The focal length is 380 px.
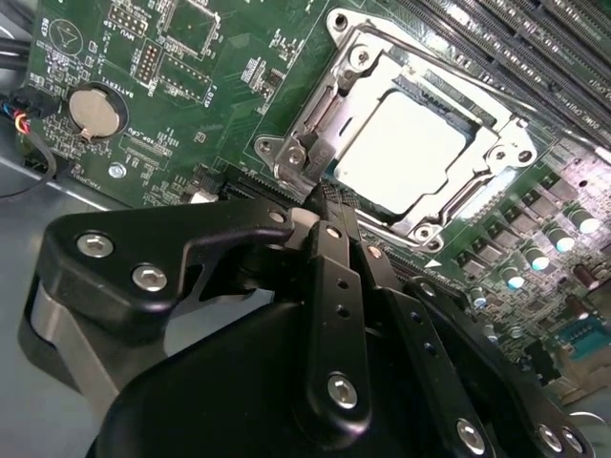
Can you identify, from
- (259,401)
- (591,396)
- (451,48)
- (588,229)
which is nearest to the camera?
(259,401)

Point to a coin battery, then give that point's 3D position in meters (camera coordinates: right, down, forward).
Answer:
(97, 112), at (-0.083, -0.046, 0.151)

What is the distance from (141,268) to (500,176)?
151 mm

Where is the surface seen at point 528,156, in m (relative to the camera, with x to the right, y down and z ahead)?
(0.095, -0.030, 0.158)

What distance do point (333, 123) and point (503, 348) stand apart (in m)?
0.176

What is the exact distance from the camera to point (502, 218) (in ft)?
0.574

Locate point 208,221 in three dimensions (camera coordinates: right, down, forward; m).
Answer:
(-0.023, -0.001, 0.092)

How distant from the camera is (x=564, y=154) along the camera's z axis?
0.156 m

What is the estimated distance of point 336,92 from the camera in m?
0.142

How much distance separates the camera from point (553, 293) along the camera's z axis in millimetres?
200

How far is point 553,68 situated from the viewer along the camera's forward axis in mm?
136

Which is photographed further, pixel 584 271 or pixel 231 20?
pixel 584 271

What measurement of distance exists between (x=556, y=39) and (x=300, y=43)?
0.090 meters

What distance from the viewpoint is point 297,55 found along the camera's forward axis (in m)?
0.141

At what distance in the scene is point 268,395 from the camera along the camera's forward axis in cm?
6.4

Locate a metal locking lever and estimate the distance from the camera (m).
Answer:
[329, 98], 0.143 m

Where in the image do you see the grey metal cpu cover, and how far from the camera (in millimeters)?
(496,150), 150 millimeters

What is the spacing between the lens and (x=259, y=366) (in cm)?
6.8

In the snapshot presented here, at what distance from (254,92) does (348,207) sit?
5.9 centimetres

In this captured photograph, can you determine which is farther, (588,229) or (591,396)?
(591,396)
